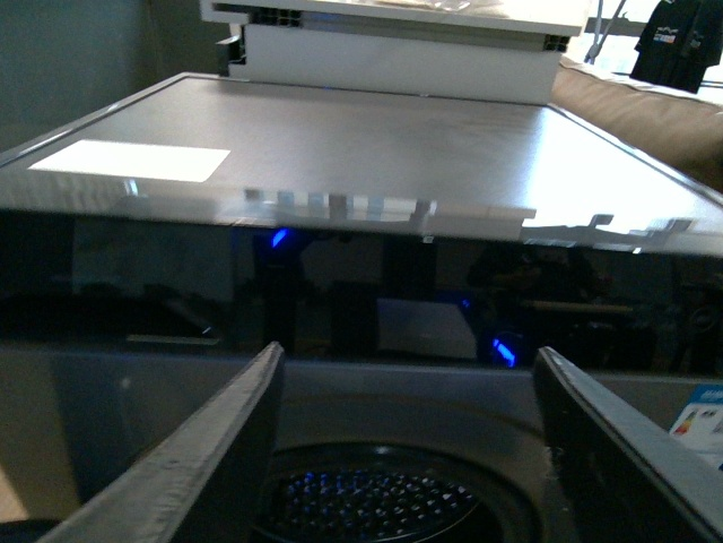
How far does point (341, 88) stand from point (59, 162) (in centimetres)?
47.7

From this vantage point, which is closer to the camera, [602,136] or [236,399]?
[236,399]

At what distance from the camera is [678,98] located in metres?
0.724

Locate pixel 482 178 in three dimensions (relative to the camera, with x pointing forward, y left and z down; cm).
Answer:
(38.0, -10.3, -8.5)

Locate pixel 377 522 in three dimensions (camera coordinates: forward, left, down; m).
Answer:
(0.714, -0.027, 0.388)

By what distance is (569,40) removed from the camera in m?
0.666

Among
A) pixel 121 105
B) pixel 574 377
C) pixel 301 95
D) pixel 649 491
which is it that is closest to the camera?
pixel 649 491

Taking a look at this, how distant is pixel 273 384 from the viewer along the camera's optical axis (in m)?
0.088

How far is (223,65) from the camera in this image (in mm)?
697

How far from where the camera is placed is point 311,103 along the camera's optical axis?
608 mm

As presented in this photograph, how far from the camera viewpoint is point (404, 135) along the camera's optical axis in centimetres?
48.4

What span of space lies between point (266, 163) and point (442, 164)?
0.512ft

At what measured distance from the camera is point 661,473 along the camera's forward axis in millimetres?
64

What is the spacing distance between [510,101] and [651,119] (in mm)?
248

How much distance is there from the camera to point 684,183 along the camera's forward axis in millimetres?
414

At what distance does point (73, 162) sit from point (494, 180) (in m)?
0.322

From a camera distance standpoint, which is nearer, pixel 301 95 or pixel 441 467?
pixel 441 467
